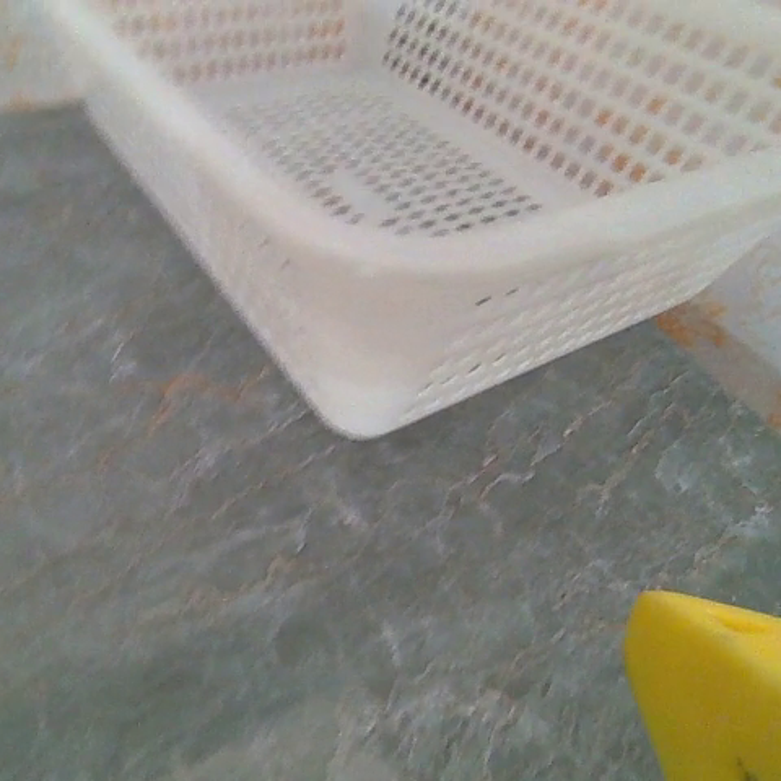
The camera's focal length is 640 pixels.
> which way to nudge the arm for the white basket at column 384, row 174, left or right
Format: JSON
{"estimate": "right"}
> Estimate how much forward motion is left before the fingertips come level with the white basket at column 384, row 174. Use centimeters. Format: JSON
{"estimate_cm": 28.9}
